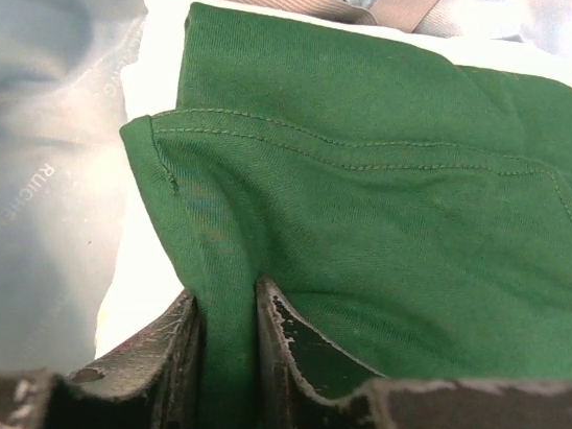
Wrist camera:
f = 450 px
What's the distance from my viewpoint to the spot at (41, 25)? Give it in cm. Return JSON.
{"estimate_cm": 17.5}
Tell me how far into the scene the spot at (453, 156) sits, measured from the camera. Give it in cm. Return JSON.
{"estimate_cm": 15.5}
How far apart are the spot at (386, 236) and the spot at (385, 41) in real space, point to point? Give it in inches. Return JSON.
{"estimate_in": 2.7}
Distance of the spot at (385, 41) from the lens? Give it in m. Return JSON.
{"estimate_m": 0.163}
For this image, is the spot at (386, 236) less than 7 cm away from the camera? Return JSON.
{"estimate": false}
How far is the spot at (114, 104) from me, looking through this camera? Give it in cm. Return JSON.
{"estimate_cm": 21.1}
